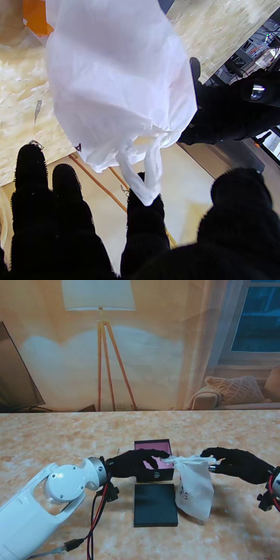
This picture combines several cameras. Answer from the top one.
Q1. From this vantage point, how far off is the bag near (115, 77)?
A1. 10.8 centimetres

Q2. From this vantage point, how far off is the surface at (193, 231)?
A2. 63.9 centimetres

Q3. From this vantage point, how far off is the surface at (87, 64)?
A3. 10.7 centimetres

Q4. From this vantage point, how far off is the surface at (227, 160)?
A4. 89.8 centimetres

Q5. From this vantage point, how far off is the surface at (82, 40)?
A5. 10.6 centimetres

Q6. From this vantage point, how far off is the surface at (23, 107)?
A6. 28.3 centimetres

